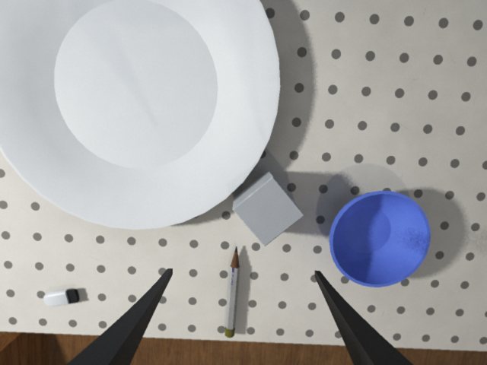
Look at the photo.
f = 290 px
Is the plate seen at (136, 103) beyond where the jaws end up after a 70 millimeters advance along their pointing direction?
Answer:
yep
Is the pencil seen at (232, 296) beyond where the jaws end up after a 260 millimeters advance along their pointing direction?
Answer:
nope
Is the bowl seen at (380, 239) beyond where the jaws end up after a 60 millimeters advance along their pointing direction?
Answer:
yep
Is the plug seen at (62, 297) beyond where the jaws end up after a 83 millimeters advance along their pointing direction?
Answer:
yep
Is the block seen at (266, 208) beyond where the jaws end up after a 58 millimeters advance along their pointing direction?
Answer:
yep
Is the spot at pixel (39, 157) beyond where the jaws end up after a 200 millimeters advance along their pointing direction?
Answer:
nope
